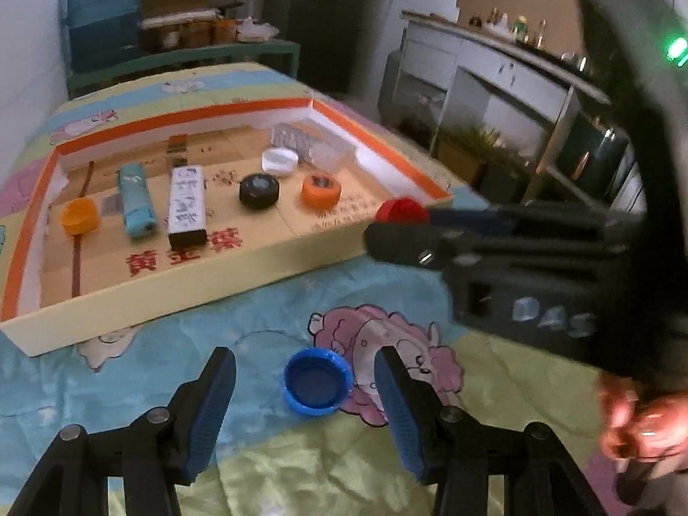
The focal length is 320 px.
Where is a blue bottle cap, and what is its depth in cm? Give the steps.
Location: (317, 386)
Edges: (283, 376), (352, 388)
Span in the image = sqrt((352 - 283)**2 + (388 - 376)**2) = 70 px
Real span ~ 3.1 cm
Distance from the camera = focal length * real span / span in the image = 320 * 3.1 / 70 = 14.2 cm
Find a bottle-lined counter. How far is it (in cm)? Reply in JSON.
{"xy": [504, 45], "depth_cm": 73.3}
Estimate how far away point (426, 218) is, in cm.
15.1
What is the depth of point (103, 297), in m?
0.123
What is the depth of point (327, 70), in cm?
191.4
